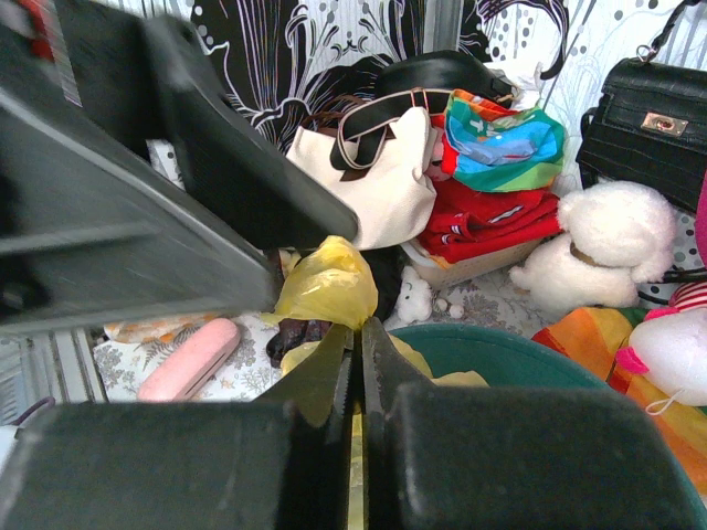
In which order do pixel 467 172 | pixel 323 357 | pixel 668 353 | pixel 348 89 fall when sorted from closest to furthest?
pixel 323 357, pixel 668 353, pixel 467 172, pixel 348 89

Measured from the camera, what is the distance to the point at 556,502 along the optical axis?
3.0 cm

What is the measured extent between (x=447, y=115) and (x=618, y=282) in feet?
1.049

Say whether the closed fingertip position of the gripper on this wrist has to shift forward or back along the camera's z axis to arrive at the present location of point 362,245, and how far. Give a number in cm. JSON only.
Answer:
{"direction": "forward", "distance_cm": 46.7}

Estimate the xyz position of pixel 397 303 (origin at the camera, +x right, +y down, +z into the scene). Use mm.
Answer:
(63, 48, 651)

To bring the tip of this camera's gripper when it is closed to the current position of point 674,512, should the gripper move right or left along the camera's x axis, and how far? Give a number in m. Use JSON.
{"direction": "right", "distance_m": 0.022}

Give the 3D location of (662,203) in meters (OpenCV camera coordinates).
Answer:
(0.360, -0.079, 0.497)

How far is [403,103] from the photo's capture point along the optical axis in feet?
2.057

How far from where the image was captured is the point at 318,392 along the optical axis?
82 mm

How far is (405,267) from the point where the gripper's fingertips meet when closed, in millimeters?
507

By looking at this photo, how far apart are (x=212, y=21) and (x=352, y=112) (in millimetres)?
221

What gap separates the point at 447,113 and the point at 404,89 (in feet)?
0.314

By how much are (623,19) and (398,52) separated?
357 millimetres

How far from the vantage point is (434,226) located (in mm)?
598

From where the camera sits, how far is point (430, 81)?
642 mm

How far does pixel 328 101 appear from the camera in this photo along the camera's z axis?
74.5 cm

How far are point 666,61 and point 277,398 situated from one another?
0.635 metres

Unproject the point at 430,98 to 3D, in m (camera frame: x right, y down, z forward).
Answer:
(0.112, -0.257, 0.637)

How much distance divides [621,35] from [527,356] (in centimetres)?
49.2

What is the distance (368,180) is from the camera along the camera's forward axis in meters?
0.653

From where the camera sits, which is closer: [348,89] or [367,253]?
[367,253]

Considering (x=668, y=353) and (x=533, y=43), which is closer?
(x=668, y=353)

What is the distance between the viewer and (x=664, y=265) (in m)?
0.521

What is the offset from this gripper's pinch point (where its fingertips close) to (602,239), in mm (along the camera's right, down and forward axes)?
(303, -58, 372)

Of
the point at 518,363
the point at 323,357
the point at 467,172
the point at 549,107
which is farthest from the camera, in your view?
the point at 549,107

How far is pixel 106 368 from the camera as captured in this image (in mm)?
634

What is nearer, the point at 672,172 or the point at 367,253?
the point at 672,172
